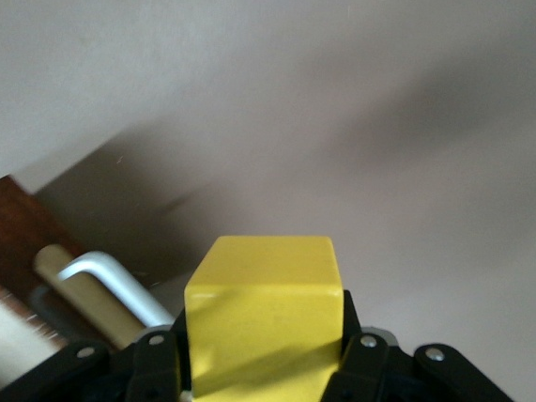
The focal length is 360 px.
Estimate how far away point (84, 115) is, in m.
0.366
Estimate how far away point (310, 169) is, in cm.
38.9
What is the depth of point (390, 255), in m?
0.432
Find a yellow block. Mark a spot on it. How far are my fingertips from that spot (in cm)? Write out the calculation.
Where the fingertips would meet: pixel (275, 310), depth ≈ 16.4 cm
Yellow block: pixel (264, 294), depth ≈ 12.4 cm
Forward = object depth − fingertip depth = 12.4 − 16.4 = -4.0 cm
Right of the fingertips ≈ -0.1 cm
Down from the fingertips ≈ -2.0 cm
Distance = √(forward² + right² + down²) = √((-4.0)² + (-0.1)² + (-2.0)²) = 4.5 cm
